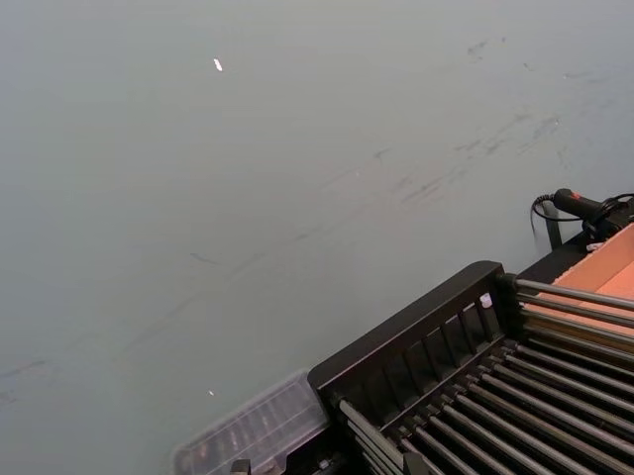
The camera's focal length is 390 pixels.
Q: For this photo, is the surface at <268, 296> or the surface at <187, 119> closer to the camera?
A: the surface at <187, 119>
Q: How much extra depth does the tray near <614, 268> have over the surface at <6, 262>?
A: 6.8 cm
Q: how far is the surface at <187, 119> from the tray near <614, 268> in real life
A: 47.9 cm
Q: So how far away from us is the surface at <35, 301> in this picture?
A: 38.2 cm
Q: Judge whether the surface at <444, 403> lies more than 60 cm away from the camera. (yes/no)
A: no
